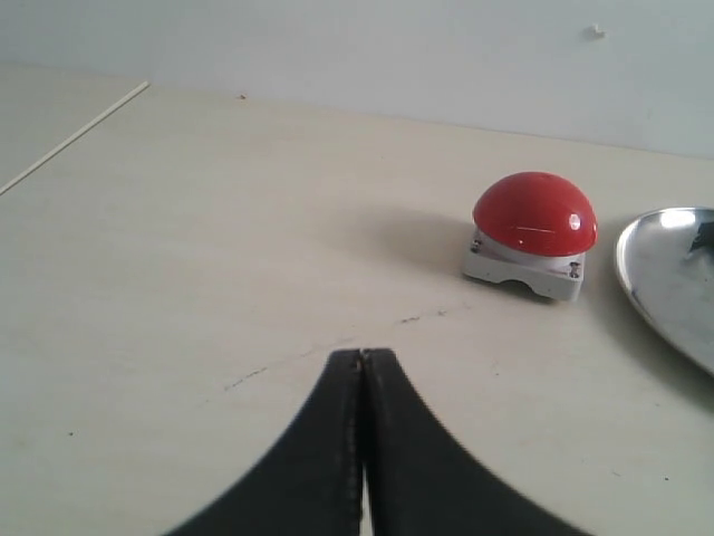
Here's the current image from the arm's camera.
Input: Width of the red button at pixel 534,216 please.
a. 312 millimeters b. 166 millimeters c. 88 millimeters d. 47 millimeters
Output: c. 88 millimeters
Input: the depth at the plate at pixel 664,280?
a. 61 millimeters b. 119 millimeters c. 442 millimeters d. 229 millimeters
Output: c. 442 millimeters
Input: How far does the red button at pixel 534,216 lie from the point of view of this shot?
a. 398 millimeters b. 215 millimeters
Output: a. 398 millimeters
